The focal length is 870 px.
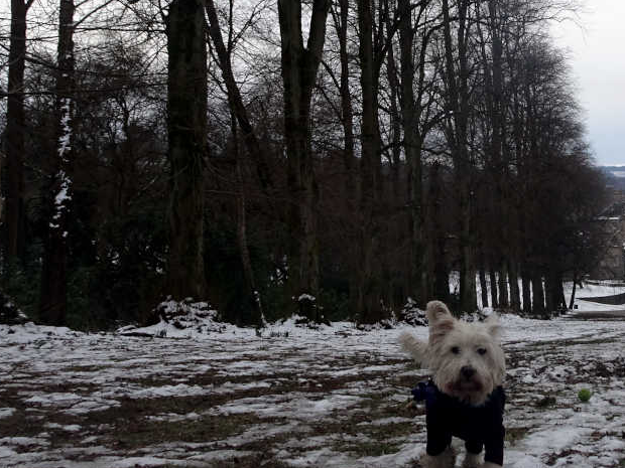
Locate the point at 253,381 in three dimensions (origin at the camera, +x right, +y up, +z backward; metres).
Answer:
(-0.47, -1.27, -8.09)

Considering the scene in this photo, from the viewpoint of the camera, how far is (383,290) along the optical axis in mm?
24926

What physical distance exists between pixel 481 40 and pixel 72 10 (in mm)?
18212

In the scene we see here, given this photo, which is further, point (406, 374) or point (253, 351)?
point (253, 351)

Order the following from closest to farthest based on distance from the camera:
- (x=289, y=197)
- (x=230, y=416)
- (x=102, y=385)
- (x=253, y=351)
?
(x=230, y=416) → (x=102, y=385) → (x=253, y=351) → (x=289, y=197)

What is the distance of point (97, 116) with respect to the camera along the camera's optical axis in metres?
23.3

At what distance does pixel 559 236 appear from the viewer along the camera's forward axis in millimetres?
45824

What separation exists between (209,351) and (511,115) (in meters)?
30.1

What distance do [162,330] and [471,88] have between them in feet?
69.8

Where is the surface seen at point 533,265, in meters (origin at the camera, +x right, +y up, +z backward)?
(11.42, -1.62, -44.24)

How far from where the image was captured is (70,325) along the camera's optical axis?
21.6 metres

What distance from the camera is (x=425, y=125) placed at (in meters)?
29.1

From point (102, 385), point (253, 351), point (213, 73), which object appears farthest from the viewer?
point (213, 73)

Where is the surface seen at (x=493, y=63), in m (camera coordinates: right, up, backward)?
(7.33, 6.90, -34.24)

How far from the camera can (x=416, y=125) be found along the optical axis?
90.0ft

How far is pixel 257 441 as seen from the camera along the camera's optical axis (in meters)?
5.27

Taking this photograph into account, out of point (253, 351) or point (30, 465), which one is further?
point (253, 351)

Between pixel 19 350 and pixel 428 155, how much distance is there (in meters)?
25.7

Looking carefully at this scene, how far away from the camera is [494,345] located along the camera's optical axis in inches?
165

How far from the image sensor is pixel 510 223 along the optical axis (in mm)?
37765

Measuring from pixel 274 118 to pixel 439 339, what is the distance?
25859 millimetres

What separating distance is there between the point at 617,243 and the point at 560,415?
54.9 meters
